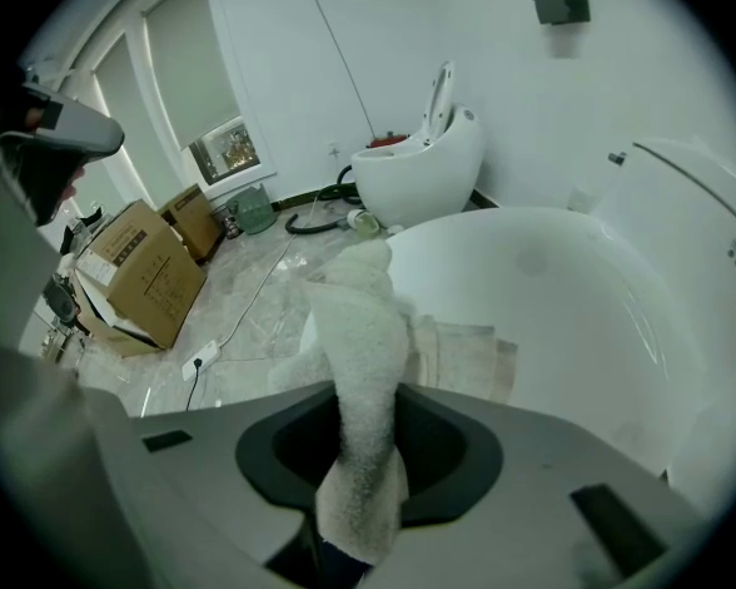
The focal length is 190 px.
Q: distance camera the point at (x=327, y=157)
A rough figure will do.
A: ~132 centimetres.
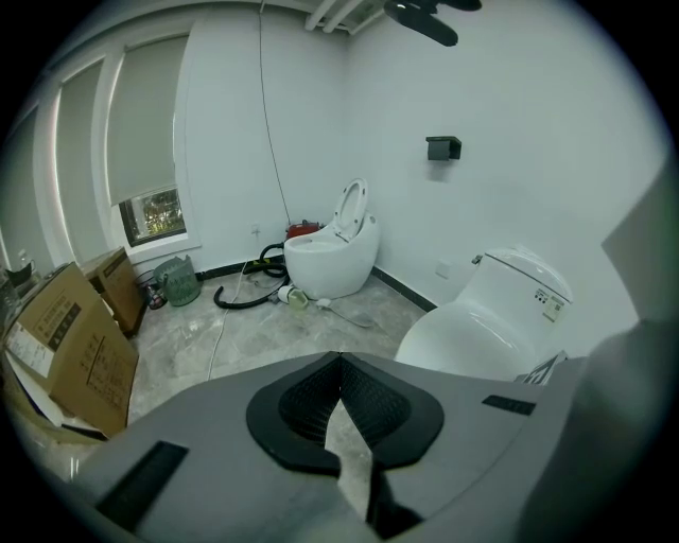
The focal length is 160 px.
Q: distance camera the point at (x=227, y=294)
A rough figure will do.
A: ~117 centimetres.
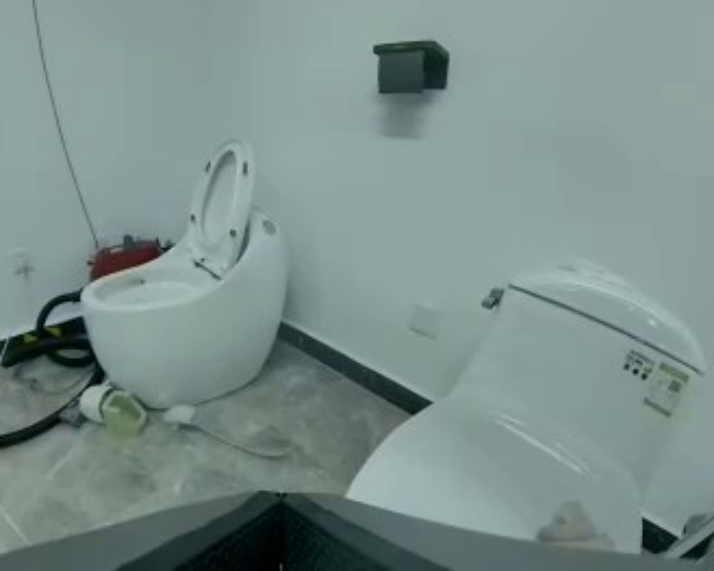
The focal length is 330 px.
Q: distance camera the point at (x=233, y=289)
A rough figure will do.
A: ~88 centimetres.
